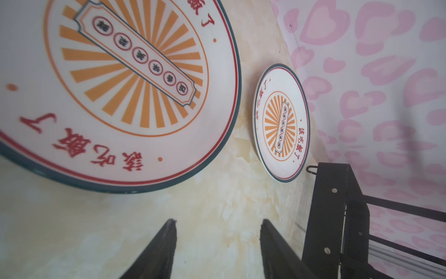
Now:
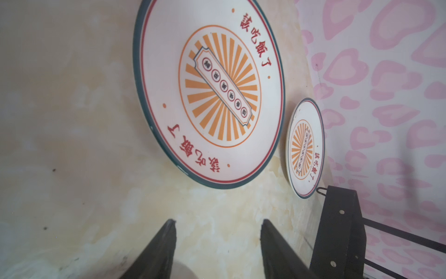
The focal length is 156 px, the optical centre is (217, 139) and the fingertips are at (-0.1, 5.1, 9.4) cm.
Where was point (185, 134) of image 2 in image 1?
[72, 126]
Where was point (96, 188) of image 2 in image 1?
out of view
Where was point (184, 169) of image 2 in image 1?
[57, 177]
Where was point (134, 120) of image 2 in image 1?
out of view
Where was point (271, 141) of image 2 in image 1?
[226, 119]
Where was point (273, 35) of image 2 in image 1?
out of view
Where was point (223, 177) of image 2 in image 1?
[148, 175]
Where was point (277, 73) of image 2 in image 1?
[224, 33]
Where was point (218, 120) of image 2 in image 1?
[138, 101]
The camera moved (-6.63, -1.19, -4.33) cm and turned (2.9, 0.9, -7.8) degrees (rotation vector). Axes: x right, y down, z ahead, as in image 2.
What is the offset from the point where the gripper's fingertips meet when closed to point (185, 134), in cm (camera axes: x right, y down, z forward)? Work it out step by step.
In image 1: (72, 126)
Lens distortion: small
Without the rotation = (72, 126) rotated by (-2.9, -0.9, 7.8) degrees = (71, 114)
Parallax in x = 71 − 185 = -114 px
Pixels from centre = 71 − 217 = -146 px
Depth = (focal length × move right − pixels from centre × move ahead) ÷ parallax = (156 × (-6.63) − (-146) × (-4.33)) ÷ (-114) = (-1034.28 − 632.18) ÷ (-114) = -1666.46 ÷ (-114) = 14.6 cm
Right of the camera = (x − centre x) × depth ÷ focal length = (185 − 217) × 14.6 ÷ 156 = -3.0 cm
Down from the camera = (y − centre y) × depth ÷ focal length = (134 − 139) × 14.6 ÷ 156 = -0.5 cm
Offset = (right, down, depth) − fingertips = (-3.0, -0.5, 14.6) − (-0.1, 5.1, 9.4) = (-2.9, -5.6, 5.2) cm
Between the fingers? no
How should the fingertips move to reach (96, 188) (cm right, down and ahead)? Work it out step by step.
In image 1: out of view, so can't triangulate
Depth ≈ 10.8 cm
Right of the camera ≈ -8.4 cm
Down from the camera ≈ 3.2 cm
Offset = (right, down, depth) − fingertips = (-8.4, 3.2, 10.8) − (-0.1, 5.1, 9.4) = (-8.3, -1.9, 1.4) cm
Between the fingers? no
